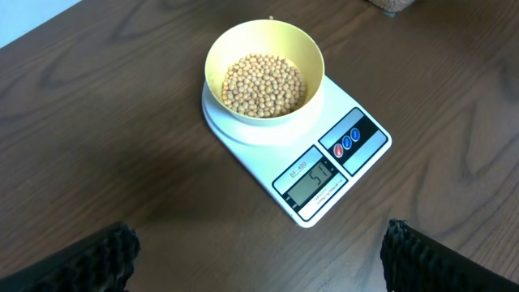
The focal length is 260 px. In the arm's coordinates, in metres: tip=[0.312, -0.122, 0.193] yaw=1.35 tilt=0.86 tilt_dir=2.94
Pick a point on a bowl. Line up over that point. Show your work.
Bowl: at (268, 36)
Where the gripper would land: (263, 252)
Offset right in the picture ≈ 0.004 m
Offset up in the picture ≈ 0.223 m
Picture right, in the arm's axes = (cos(yaw), sin(yaw)) = (cos(1.35), sin(1.35)) = (0.219, 0.976)
Picture up, in the arm's axes = (-sin(yaw), cos(yaw)) = (-0.976, 0.219)
Move = offset right * picture right + offset up * picture up = 0.004 * (0.219, 0.976) + 0.223 * (-0.976, 0.219) = (-0.217, 0.053) m
Target = tip + move = (0.312, -0.122) + (-0.217, 0.053) = (0.095, -0.069) m
Length of the move = sqrt((-0.217)^2 + 0.053^2) = 0.223 m
Lined up before the move (within 0.02 m)? 0.223 >= 0.02, so no
